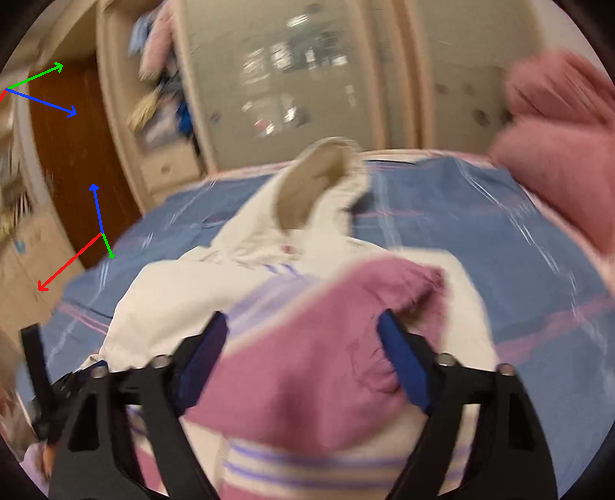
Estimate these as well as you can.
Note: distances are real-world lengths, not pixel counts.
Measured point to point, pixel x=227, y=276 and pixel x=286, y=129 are 78.2 centimetres apart.
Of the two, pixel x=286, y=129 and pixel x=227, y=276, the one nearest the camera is pixel x=227, y=276.
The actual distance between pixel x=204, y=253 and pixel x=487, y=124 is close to 114.0 centimetres.
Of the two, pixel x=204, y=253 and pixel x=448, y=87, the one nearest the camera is pixel x=204, y=253.
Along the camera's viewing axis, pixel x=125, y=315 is 26.3 centimetres out.
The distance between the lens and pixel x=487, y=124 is 68.0 centimetres.
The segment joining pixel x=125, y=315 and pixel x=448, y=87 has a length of 117.1 centimetres.
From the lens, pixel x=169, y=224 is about 58.9 centimetres away.
